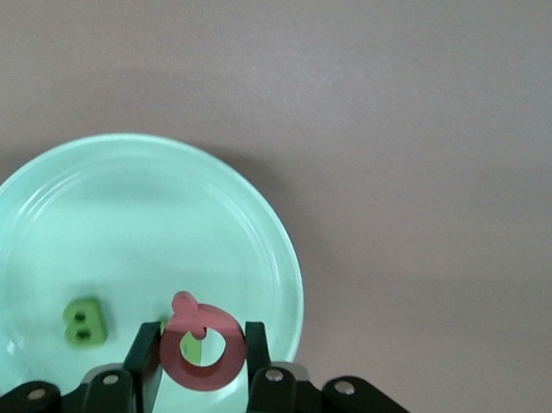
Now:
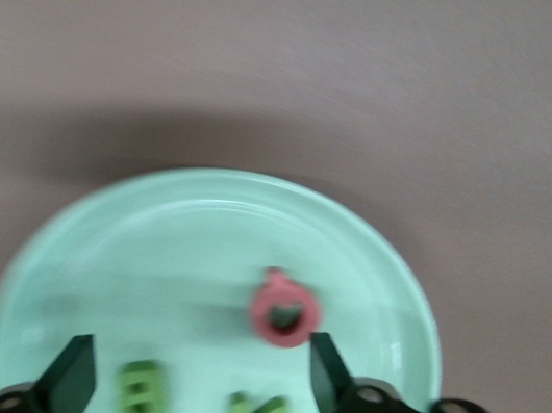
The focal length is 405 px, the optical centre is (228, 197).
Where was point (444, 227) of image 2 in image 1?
[304, 173]
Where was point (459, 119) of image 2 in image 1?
[303, 90]
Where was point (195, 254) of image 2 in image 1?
[116, 208]
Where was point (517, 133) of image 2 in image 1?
[347, 97]
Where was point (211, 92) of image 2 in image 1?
[117, 83]
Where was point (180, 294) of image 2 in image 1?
[108, 241]
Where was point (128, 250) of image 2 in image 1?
[65, 208]
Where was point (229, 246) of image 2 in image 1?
[141, 199]
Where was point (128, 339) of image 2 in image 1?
[71, 281]
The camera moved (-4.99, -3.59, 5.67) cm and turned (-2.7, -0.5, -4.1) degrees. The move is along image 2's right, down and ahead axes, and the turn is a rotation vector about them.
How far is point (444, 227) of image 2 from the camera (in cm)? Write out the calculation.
In image 1: (304, 173)
Lens distortion: small
Without the rotation = (304, 173) rotated by (2.7, 0.5, 4.1) degrees = (310, 159)
Disparity in x = 310 - 444 = -134 px
Pixels from centre = 310 - 228 = 82 px
Depth = (focal length * move right - pixels from centre * move ahead) / disparity = (405 * (-4.99) - 82 * 5.67) / (-134) = (-2020.95 - 464.94) / (-134) = -2485.89 / (-134) = 18.6 cm
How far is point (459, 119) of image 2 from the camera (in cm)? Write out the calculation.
In image 1: (303, 90)
Lens distortion: small
Without the rotation = (303, 90) rotated by (2.7, 0.5, 4.1) degrees = (316, 75)
Disparity in x = 316 - 459 = -143 px
Pixels from centre = 316 - 228 = 88 px
Depth = (focal length * move right - pixels from centre * move ahead) / disparity = (405 * (-4.99) - 88 * 5.67) / (-143) = (-2020.95 - 498.96) / (-143) = -2519.91 / (-143) = 17.6 cm
